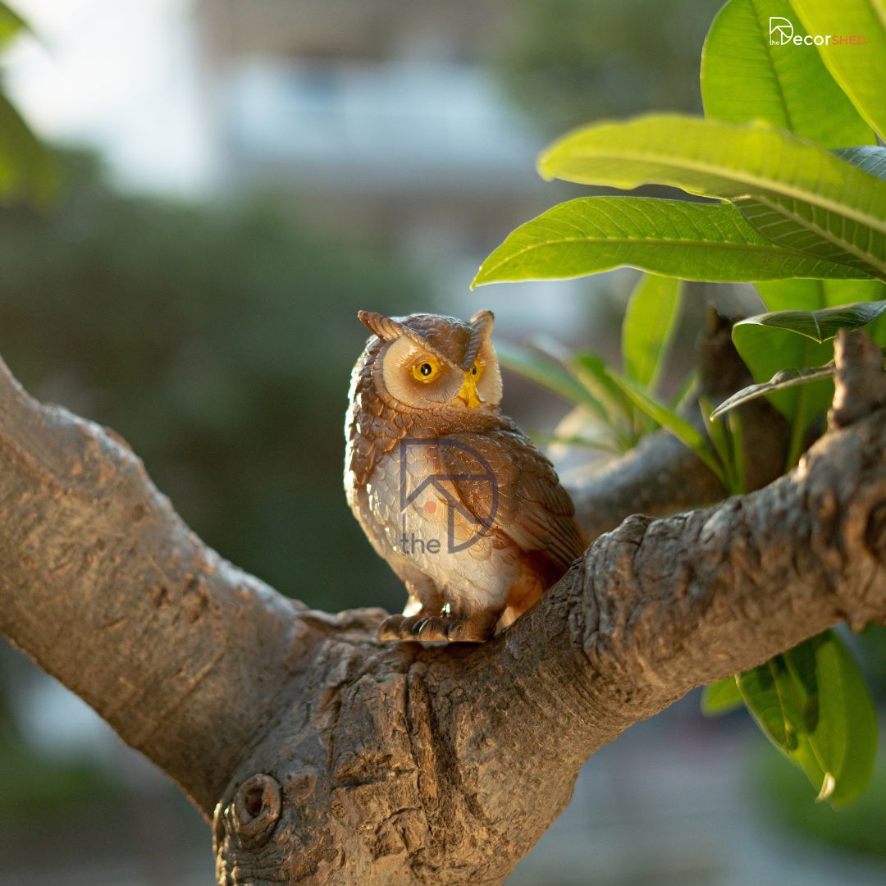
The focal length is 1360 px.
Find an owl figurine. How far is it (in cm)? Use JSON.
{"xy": [451, 481], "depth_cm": 60.6}
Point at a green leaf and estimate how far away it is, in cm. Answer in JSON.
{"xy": [649, 244], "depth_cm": 58.7}
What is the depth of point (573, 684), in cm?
57.4
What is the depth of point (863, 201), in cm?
52.1
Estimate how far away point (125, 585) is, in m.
0.65
